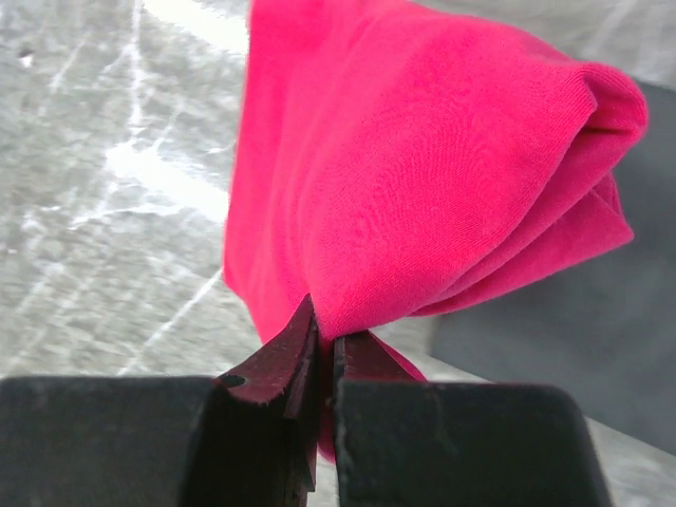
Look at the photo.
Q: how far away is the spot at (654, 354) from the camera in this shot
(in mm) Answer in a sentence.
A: The spot at (654, 354) has a depth from the camera of 258 mm.
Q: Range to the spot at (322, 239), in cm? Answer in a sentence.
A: Looking through the camera, the spot at (322, 239) is about 11.2 cm away.
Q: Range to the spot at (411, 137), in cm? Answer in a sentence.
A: From the viewpoint of this photo, the spot at (411, 137) is 10.9 cm away.
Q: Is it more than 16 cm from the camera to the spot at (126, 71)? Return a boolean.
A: true
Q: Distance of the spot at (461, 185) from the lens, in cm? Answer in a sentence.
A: The spot at (461, 185) has a depth from the camera of 10.1 cm.
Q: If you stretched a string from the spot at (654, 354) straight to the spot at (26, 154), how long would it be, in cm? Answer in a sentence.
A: A string stretched from the spot at (654, 354) to the spot at (26, 154) would measure 47.4 cm.
